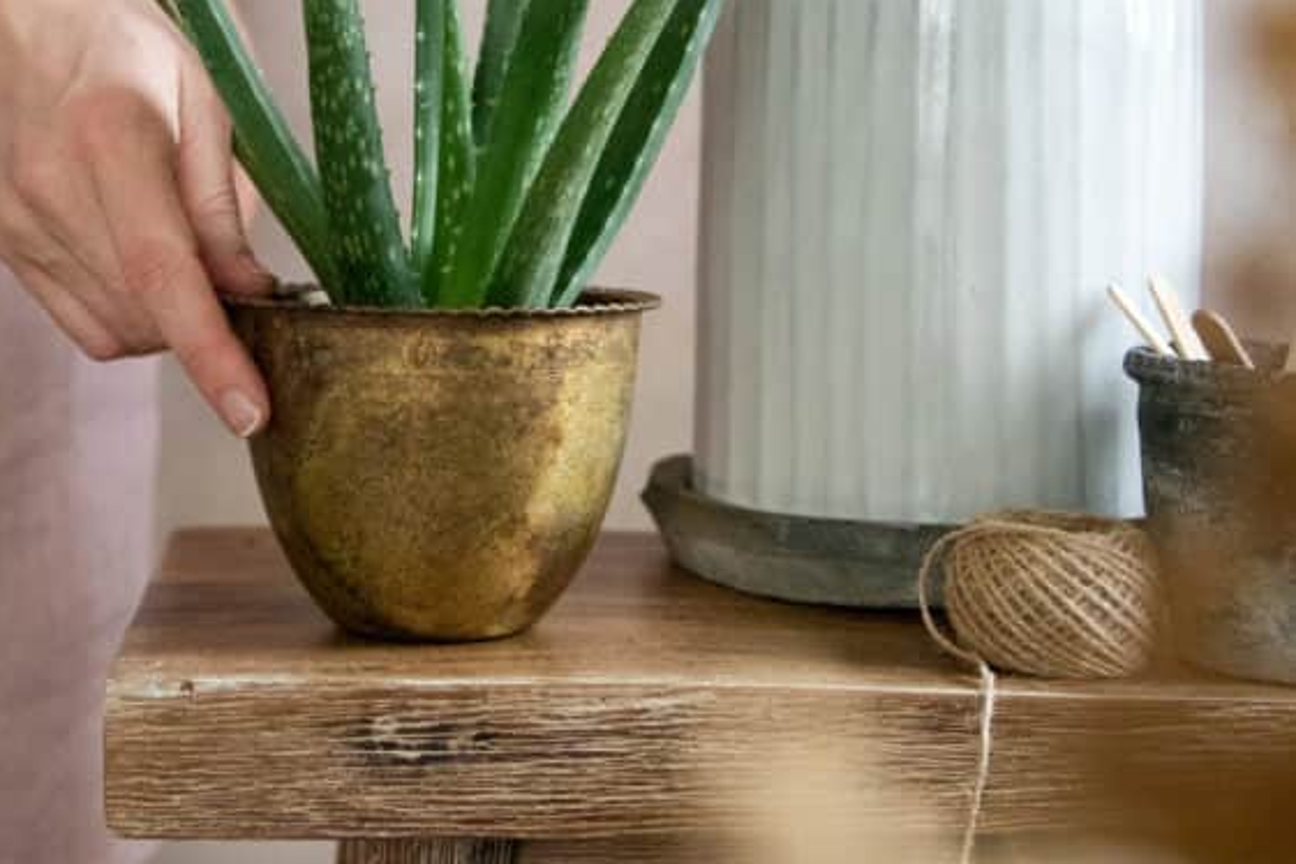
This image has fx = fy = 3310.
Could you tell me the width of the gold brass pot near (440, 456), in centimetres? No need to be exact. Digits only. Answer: 12
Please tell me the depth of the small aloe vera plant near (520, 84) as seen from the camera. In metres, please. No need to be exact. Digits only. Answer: 1.05
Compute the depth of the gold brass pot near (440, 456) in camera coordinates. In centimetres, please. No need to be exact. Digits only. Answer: 102
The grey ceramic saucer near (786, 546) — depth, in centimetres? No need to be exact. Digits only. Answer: 114
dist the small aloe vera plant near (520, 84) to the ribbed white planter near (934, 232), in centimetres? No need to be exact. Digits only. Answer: 16
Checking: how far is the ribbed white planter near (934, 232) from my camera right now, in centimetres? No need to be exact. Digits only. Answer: 112
